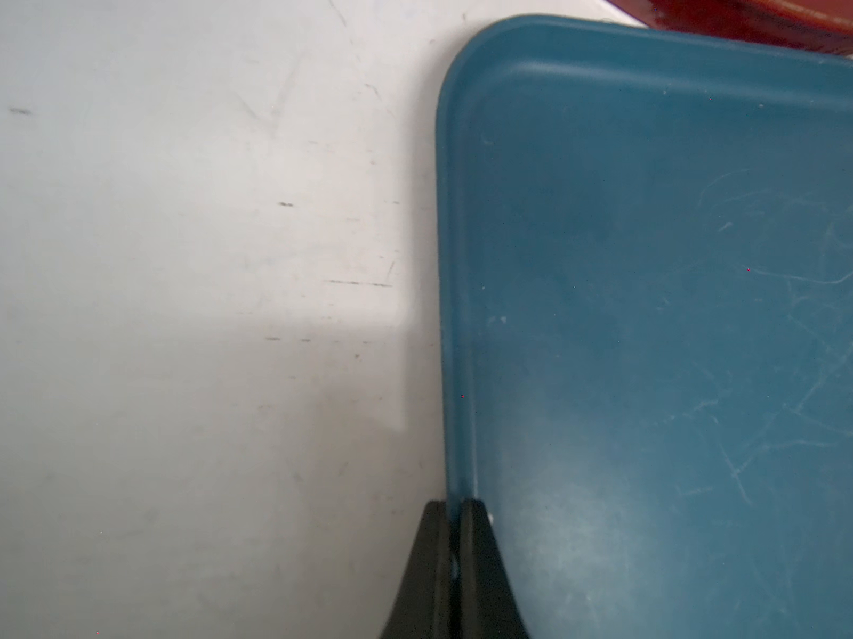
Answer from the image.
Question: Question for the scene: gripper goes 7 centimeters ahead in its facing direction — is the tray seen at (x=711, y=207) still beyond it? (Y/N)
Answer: N

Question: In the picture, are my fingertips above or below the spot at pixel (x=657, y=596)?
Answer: above

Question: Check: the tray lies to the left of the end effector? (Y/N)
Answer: N

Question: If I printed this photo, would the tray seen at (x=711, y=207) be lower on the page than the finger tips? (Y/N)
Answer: N

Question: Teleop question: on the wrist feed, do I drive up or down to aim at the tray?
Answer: up

